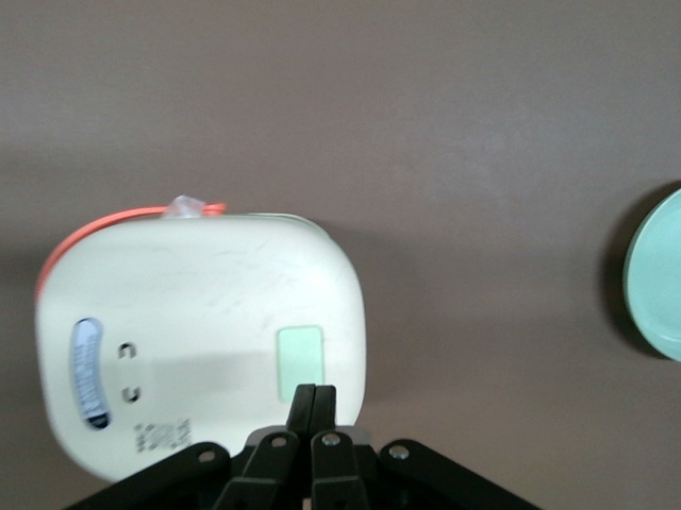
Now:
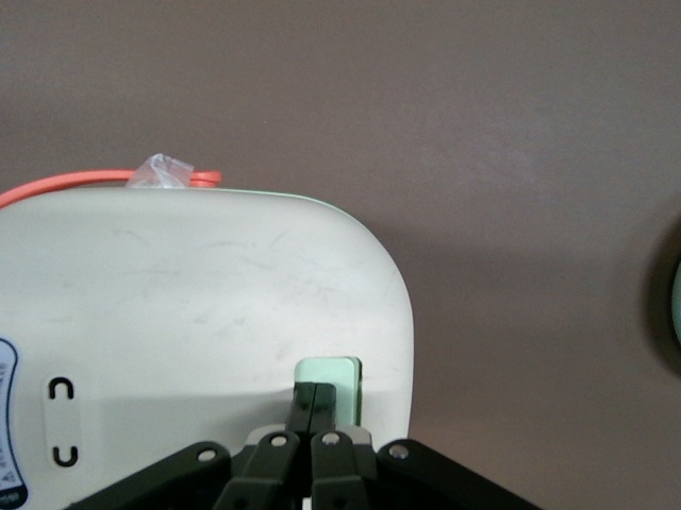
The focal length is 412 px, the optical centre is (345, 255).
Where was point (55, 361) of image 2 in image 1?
[123, 333]
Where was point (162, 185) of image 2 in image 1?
[184, 215]
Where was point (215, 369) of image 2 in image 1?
[225, 338]
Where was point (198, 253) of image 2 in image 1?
[211, 263]
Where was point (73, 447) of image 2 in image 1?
[137, 389]
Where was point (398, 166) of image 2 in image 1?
[375, 183]
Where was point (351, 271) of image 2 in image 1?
[313, 270]
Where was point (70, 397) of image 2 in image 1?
[133, 356]
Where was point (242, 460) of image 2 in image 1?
on the gripper
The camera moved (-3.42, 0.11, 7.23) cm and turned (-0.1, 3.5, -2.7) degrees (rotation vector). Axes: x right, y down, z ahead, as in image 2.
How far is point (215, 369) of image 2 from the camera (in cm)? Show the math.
In image 1: (225, 338)
Lens distortion: small
With the camera's turn undone = (225, 338) rotated by (0.1, -3.5, 2.7) degrees = (193, 332)
Disparity in y = 332 − 369 = -37 px
Pixels from centre = 332 − 255 = 77 px
Depth = (focal length × move down − pixels from centre × move ahead) / disparity = (412 × 0.11 − 77 × 7.23) / (-37) = (45.32 − 556.71) / (-37) = -511.39 / (-37) = 13.8 cm
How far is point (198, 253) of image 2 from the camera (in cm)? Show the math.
In image 1: (211, 263)
Lens distortion: small
With the camera's turn undone = (211, 263) rotated by (0.1, -3.5, 2.7) degrees = (182, 255)
Disparity in x = 182 − 198 = -16 px
Pixels from centre = 182 − 345 = -163 px
Depth = (focal length × move right − pixels from centre × move ahead) / disparity = (412 × (-3.42) − (-163) × 7.23) / (-16) = (-1409.04 − (-1178.49)) / (-16) = -230.55 / (-16) = 14.4 cm
